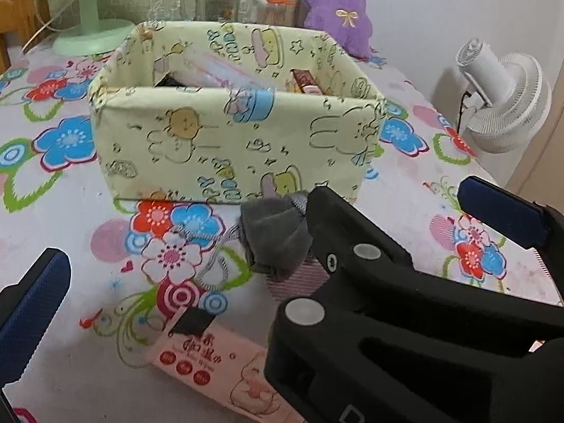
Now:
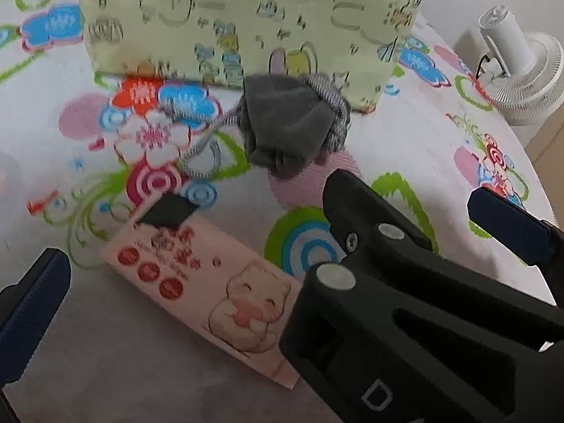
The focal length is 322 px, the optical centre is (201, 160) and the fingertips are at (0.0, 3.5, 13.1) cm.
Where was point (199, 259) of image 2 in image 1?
[220, 355]
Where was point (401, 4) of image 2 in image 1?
[368, 120]
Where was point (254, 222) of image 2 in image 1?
[258, 320]
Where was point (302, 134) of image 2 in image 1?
[289, 253]
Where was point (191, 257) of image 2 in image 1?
[213, 355]
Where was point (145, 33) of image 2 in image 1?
[155, 170]
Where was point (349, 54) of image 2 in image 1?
[327, 166]
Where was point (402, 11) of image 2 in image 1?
[370, 125]
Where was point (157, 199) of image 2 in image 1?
[183, 312]
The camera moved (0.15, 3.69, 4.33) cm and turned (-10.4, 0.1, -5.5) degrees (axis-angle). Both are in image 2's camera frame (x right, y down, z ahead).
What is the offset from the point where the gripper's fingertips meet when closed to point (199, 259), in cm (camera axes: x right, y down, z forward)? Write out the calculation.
In image 1: (220, 355)
Lens distortion: too large to triangulate
Depth ≈ 11.8 cm
Right of the camera ≈ -0.1 cm
Down from the camera ≈ 3.8 cm
From the fingertips = (right, down, depth) − fingertips = (-0.1, 3.8, 11.8) − (0.0, 3.5, 13.1) = (-0.1, 0.3, -1.3) cm
Between the fingers? yes
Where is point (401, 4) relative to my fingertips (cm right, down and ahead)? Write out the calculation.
In image 1: (368, 120)
Lens distortion: too large to triangulate
Depth ≈ 13.5 cm
Right of the camera ≈ 10.9 cm
Down from the camera ≈ -8.5 cm
From the fingertips = (right, down, depth) − fingertips = (10.9, -8.5, 13.5) − (0.0, 3.5, 13.1) = (10.9, -12.0, 0.4) cm
Between the fingers? no
